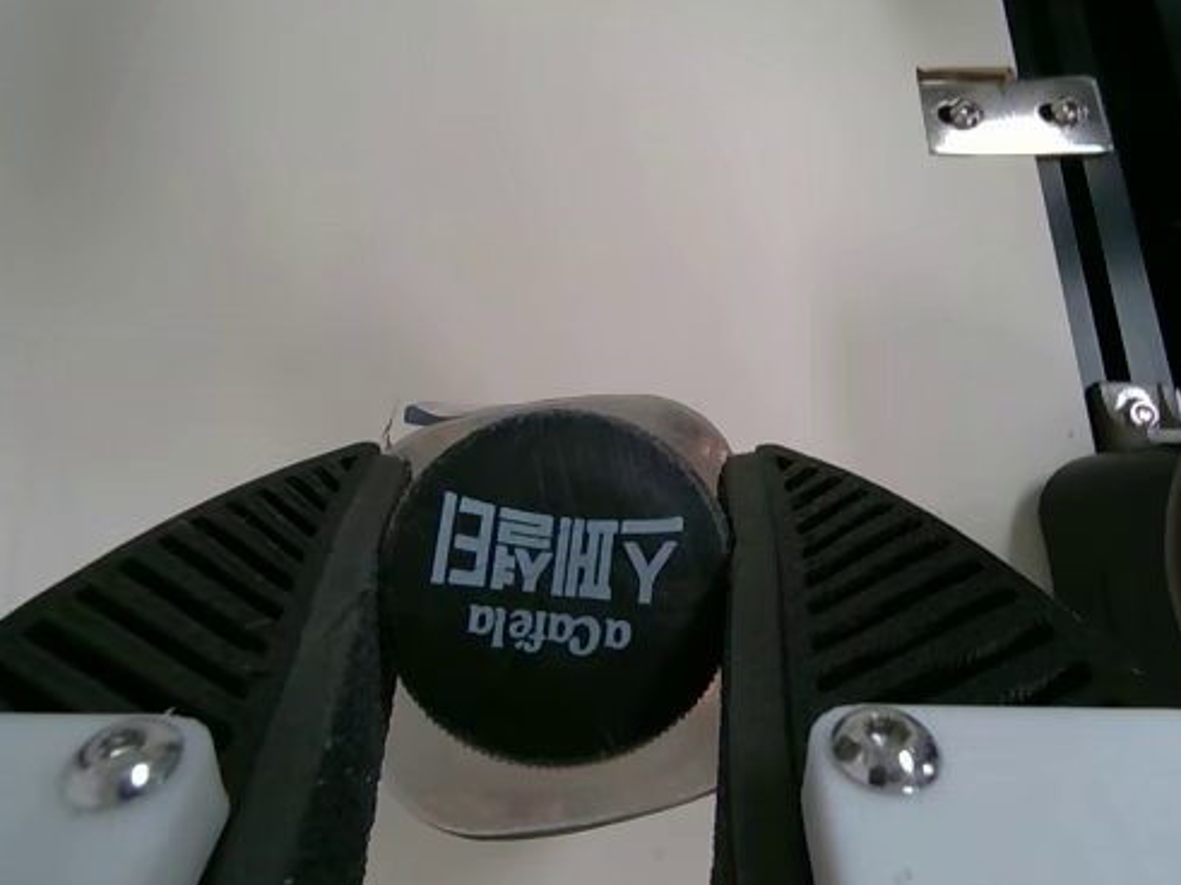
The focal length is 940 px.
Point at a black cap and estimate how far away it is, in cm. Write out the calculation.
Position in the image: (559, 544)
Opposite edges: (554, 410), (554, 763)
Span in pixels = 763 - 410 = 353 px
Real span: about 3.9 cm
Distance from the camera = focal length * real span / span in pixels = 940 * 3.9 / 353 = 10.4 cm
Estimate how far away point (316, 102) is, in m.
0.341
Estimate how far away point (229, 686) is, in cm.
8.3
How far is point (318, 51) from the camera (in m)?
0.348
